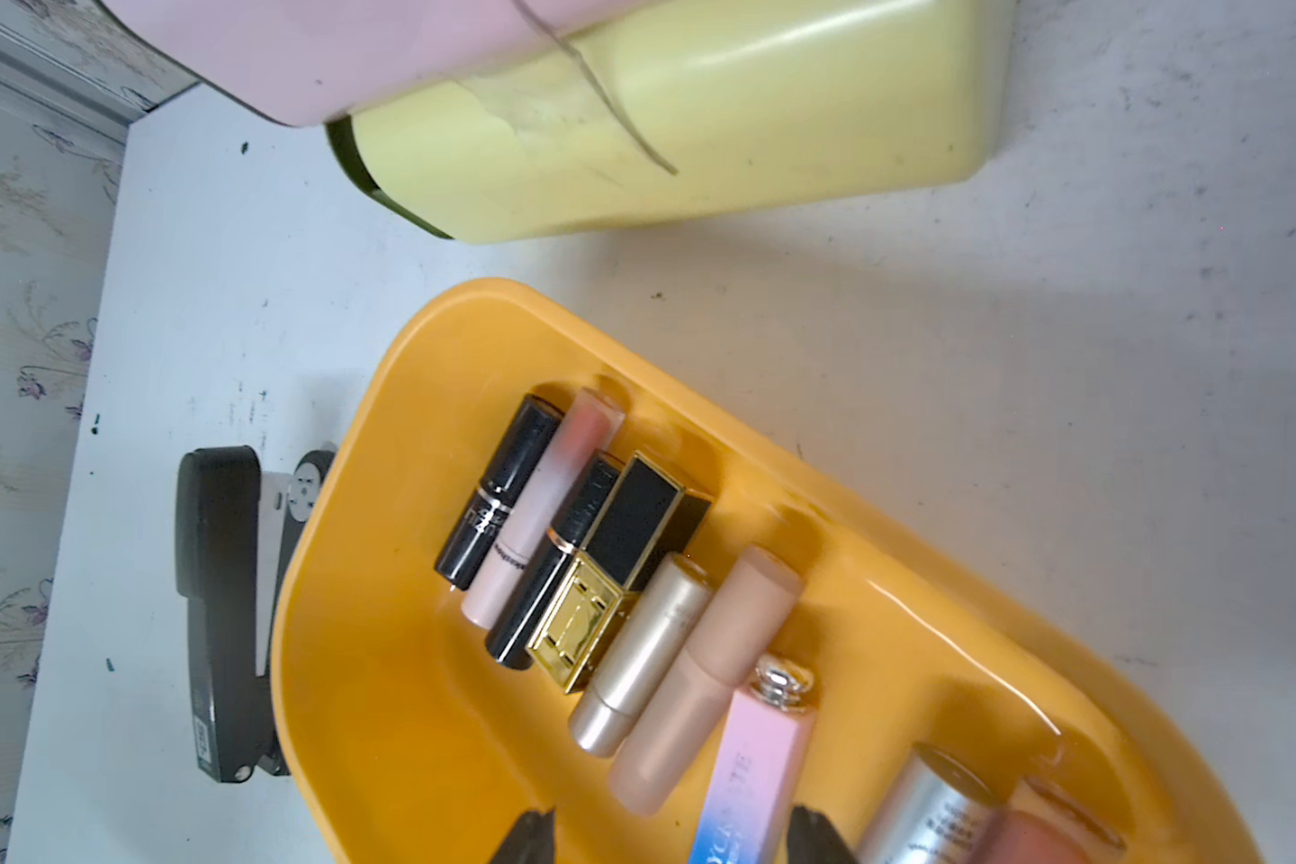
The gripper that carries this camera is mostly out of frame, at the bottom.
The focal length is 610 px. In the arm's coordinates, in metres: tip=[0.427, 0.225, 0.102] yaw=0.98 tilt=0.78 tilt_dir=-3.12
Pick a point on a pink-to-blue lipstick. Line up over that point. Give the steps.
Pink-to-blue lipstick: pixel (742, 804)
Spot straight below the gripper: (815, 740)
Offset right in the picture ~ -0.019 m
Offset up in the picture ~ -0.017 m
Picture right, in the arm's axes = (cos(yaw), sin(yaw)) = (cos(0.98), sin(0.98)) = (0.557, 0.830)
Picture up, in the arm's axes = (-sin(yaw), cos(yaw)) = (-0.830, 0.557)
Move = offset right * picture right + offset up * picture up = -0.019 * (0.557, 0.830) + (-0.017) * (-0.830, 0.557) = (0.004, -0.025) m
New position = tip + move = (0.427, 0.225) + (0.004, -0.025) = (0.431, 0.200) m
Distance to move = sqrt(0.004**2 + (-0.025)**2) = 0.025 m
Lined up before moving (within 0.02 m)? 0.025 >= 0.02, so no
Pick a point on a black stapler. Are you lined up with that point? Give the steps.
Black stapler: pixel (219, 617)
Spot straight below the gripper: (815, 740)
Offset right in the picture ~ -0.263 m
Offset up in the picture ~ 0.026 m
Picture right, in the arm's axes = (cos(yaw), sin(yaw)) = (cos(0.98), sin(0.98)) = (0.557, 0.830)
Picture up, in the arm's axes = (-sin(yaw), cos(yaw)) = (-0.830, 0.557)
Move = offset right * picture right + offset up * picture up = -0.263 * (0.557, 0.830) + 0.026 * (-0.830, 0.557) = (-0.168, -0.204) m
New position = tip + move = (0.427, 0.225) + (-0.168, -0.204) = (0.259, 0.021) m
Distance to move = sqrt((-0.168)**2 + (-0.204)**2) = 0.264 m
Lined up (within 0.02 m)? 0.264 >= 0.02, so no
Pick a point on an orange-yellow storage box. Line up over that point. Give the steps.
Orange-yellow storage box: pixel (399, 694)
Spot straight below the gripper: (815, 740)
Offset right in the picture ~ -0.160 m
Offset up in the picture ~ 0.000 m
Picture right, in the arm's axes = (cos(yaw), sin(yaw)) = (cos(0.98), sin(0.98)) = (0.557, 0.830)
Picture up, in the arm's axes = (-sin(yaw), cos(yaw)) = (-0.830, 0.557)
Move = offset right * picture right + offset up * picture up = -0.160 * (0.557, 0.830) + 0.000 * (-0.830, 0.557) = (-0.089, -0.133) m
New position = tip + move = (0.427, 0.225) + (-0.089, -0.133) = (0.338, 0.092) m
Distance to move = sqrt((-0.089)**2 + (-0.133)**2) = 0.160 m
Lined up before moving (within 0.02 m)? 0.160 >= 0.02, so no
